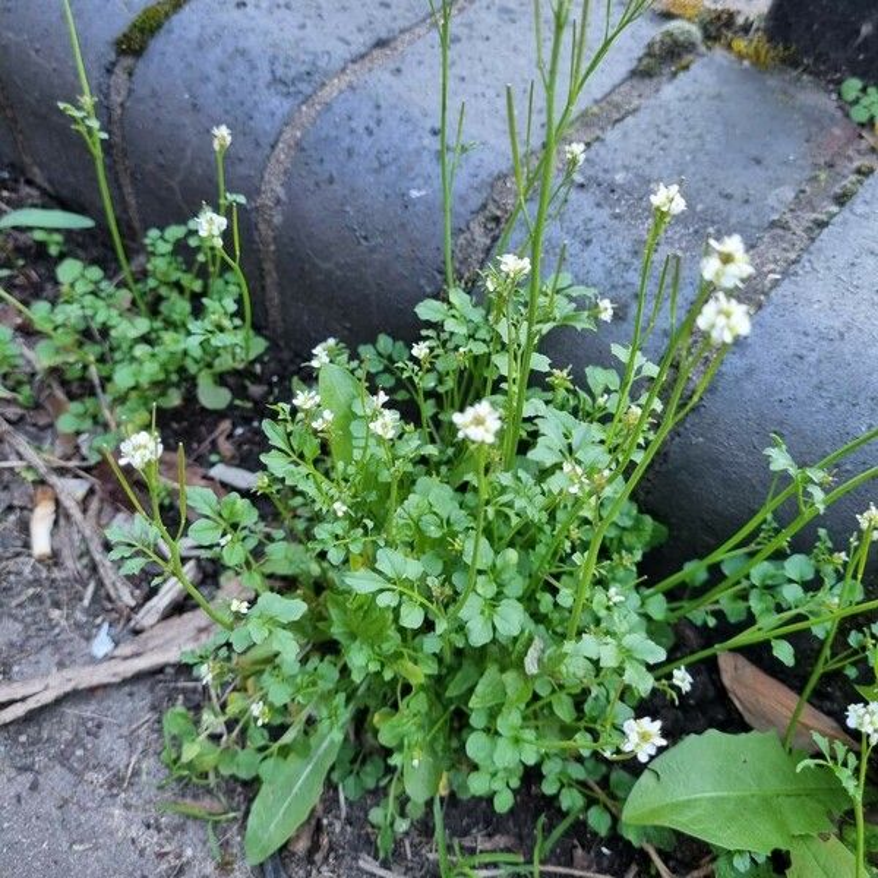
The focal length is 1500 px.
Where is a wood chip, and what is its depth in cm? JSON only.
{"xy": [773, 704], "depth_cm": 60.0}
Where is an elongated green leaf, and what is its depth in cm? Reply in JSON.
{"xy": [736, 792], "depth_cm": 56.8}
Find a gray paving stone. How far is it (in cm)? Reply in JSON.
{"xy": [714, 170], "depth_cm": 60.9}
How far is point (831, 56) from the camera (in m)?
0.638
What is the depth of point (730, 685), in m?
0.614
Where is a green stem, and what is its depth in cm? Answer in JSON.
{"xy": [821, 656], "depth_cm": 55.2}
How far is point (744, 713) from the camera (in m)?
0.607
